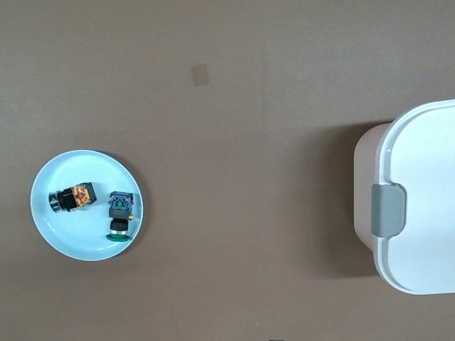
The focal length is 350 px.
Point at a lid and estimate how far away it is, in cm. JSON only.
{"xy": [422, 228], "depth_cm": 41.0}
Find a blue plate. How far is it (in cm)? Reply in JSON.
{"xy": [76, 234], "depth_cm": 58.7}
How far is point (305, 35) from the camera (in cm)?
50.7
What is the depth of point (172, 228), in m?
0.58
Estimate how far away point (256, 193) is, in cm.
56.5
